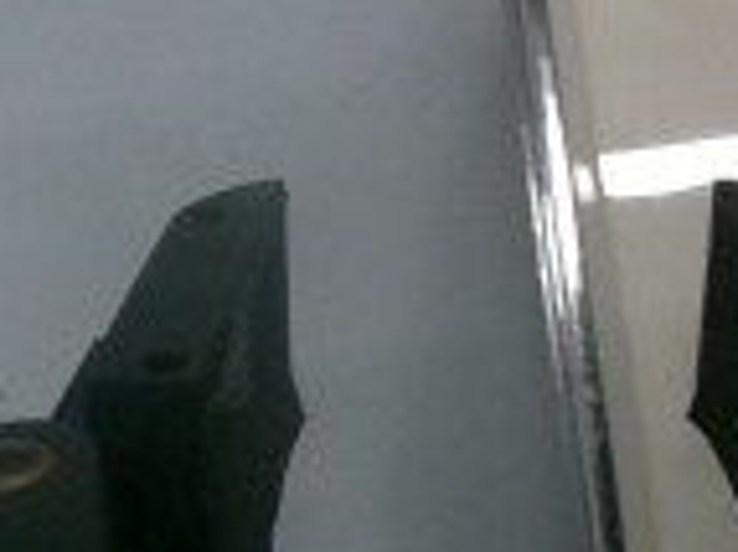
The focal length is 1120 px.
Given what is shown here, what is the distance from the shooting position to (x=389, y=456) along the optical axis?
13.5cm

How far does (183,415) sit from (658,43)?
93mm

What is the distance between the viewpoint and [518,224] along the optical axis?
14.1 centimetres

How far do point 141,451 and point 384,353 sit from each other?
66 mm

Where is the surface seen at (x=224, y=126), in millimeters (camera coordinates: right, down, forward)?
(-19, -19, 145)

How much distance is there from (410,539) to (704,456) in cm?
3.5

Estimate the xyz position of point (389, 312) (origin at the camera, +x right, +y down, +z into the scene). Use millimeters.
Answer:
(3, 4, 139)

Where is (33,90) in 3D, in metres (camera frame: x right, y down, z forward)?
(-0.044, -0.024, 0.146)

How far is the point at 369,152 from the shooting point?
0.143 meters

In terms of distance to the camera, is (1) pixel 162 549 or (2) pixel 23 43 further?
(2) pixel 23 43

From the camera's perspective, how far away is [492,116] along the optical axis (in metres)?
0.144

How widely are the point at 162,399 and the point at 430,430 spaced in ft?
0.219

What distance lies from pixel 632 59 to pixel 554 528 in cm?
5.9

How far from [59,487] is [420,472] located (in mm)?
71

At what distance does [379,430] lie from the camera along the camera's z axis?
135mm

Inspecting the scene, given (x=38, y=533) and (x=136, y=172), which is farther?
(x=136, y=172)

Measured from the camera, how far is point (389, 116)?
0.144 m

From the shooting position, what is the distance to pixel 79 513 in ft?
0.215

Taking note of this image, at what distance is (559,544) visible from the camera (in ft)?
0.433

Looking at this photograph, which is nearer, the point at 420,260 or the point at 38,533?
the point at 38,533

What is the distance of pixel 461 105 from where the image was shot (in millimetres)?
144
